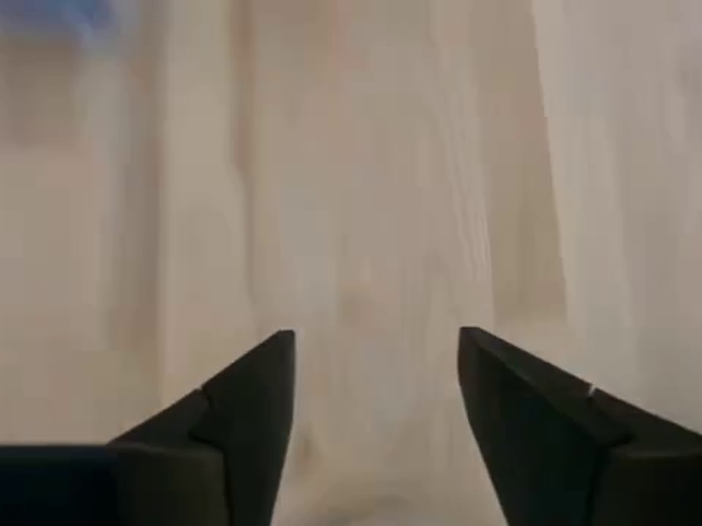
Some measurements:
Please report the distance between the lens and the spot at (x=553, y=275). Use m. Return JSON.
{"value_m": 0.305}
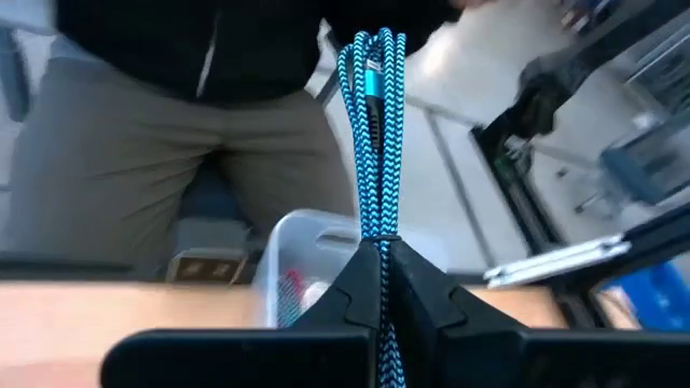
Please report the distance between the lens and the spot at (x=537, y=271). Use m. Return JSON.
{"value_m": 0.398}
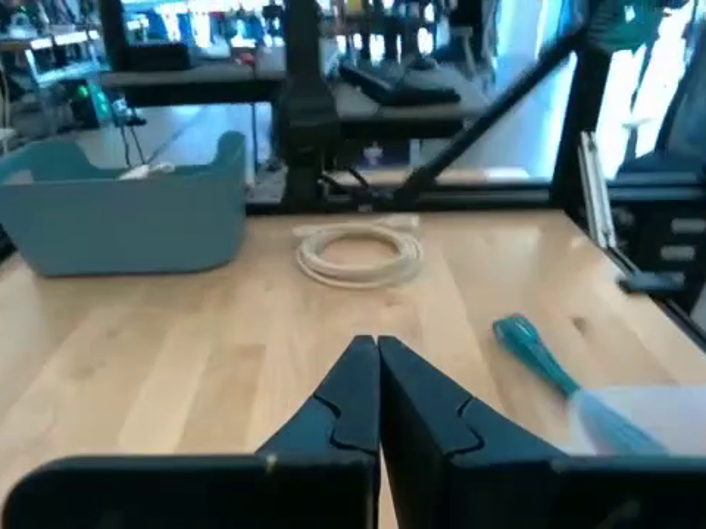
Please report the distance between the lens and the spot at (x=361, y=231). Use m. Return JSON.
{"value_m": 0.606}
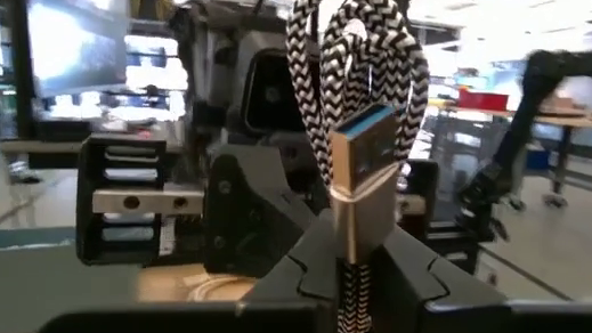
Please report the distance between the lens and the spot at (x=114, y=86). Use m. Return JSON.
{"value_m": 1.344}
